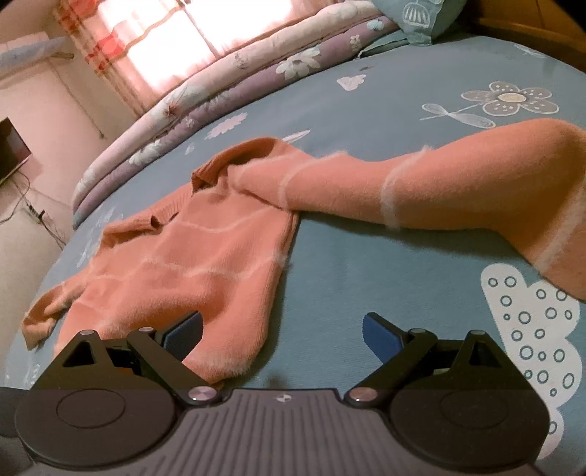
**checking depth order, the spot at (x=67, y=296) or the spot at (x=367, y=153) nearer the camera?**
the spot at (x=367, y=153)

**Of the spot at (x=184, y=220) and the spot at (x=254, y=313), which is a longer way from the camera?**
the spot at (x=184, y=220)

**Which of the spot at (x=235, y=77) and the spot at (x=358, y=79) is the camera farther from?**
the spot at (x=235, y=77)

